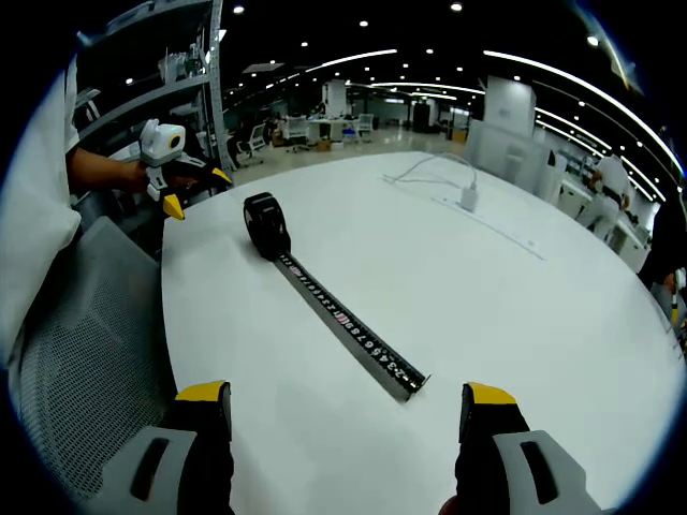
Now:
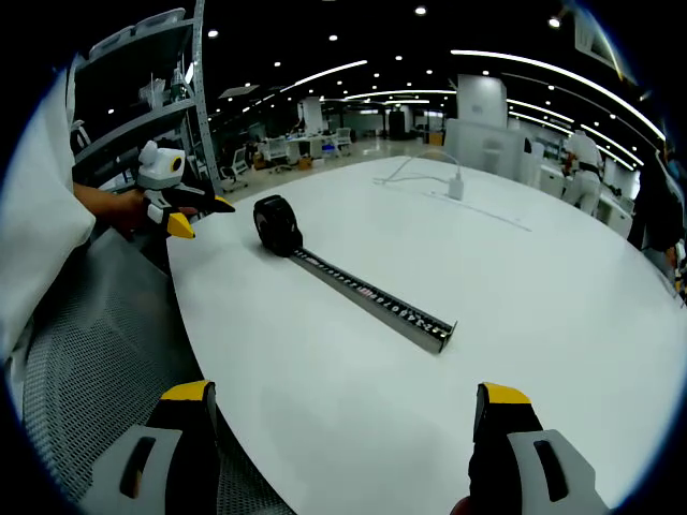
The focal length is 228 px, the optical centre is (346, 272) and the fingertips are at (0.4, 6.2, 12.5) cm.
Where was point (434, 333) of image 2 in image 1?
[404, 381]
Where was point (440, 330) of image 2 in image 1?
[411, 379]
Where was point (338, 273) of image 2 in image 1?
[319, 289]
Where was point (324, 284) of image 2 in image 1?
[303, 300]
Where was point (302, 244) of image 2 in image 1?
[289, 248]
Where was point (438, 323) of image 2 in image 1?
[411, 370]
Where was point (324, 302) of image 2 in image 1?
[301, 318]
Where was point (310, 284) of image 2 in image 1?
[289, 296]
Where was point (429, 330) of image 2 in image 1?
[400, 377]
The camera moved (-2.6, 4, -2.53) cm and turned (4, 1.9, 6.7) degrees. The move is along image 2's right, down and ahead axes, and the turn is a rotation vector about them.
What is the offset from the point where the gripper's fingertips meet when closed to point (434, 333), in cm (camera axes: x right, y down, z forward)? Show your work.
Same point in image 1: (404, 381)
Lens distortion: too large to triangulate
Depth by eye ≈ 19.1 cm
Right of the camera ≈ 8.0 cm
Down from the camera ≈ 5.5 cm
From the fingertips = (right, down, depth) − fingertips = (8.0, 5.5, 19.1) − (0.4, 6.2, 12.5) = (7.6, -0.7, 6.6) cm
Between the fingers? no
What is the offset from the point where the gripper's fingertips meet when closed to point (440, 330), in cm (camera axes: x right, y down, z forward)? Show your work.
Same point in image 1: (411, 379)
Lens distortion: too large to triangulate
Depth by eye ≈ 19.1 cm
Right of the camera ≈ 8.6 cm
Down from the camera ≈ 5.3 cm
From the fingertips = (right, down, depth) − fingertips = (8.6, 5.3, 19.1) − (0.4, 6.2, 12.5) = (8.2, -0.9, 6.6) cm
Between the fingers? no
